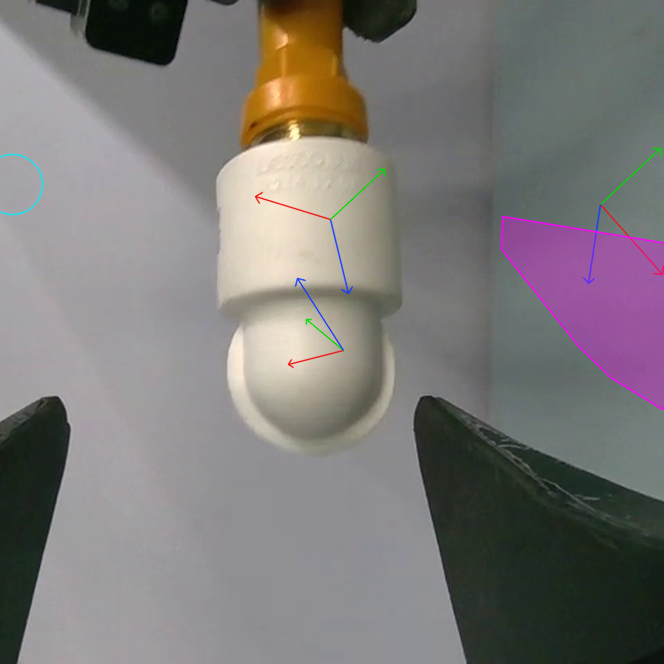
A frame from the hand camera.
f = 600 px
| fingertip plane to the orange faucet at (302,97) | 0.03 m |
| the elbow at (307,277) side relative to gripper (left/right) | right |
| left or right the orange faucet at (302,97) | right |
